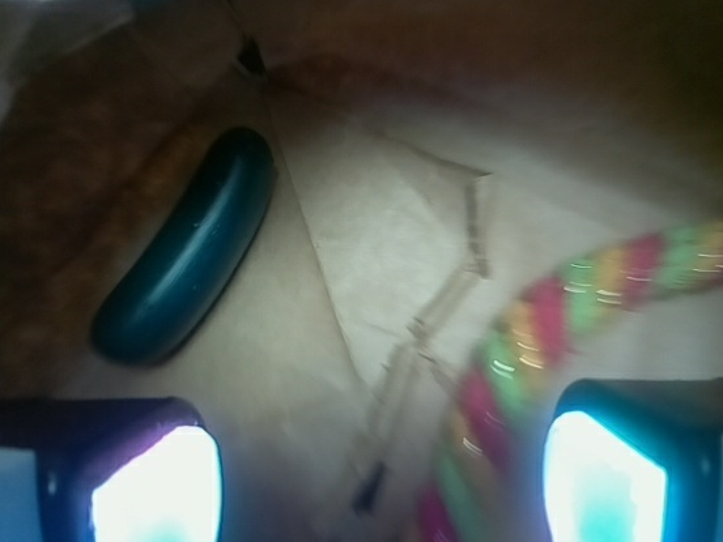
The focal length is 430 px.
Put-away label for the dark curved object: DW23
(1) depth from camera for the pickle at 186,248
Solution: 4.5 inches.
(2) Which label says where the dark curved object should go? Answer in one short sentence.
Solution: The dark curved object should go to DW23.
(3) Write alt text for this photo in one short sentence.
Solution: A smooth dark teal curved object and a multicoloured twisted rope lie on a pale creased surface between two gripper fingers.
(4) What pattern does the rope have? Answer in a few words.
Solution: Twisted pink, green and yellow stripes
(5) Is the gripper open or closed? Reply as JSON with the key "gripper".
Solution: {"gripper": "open"}
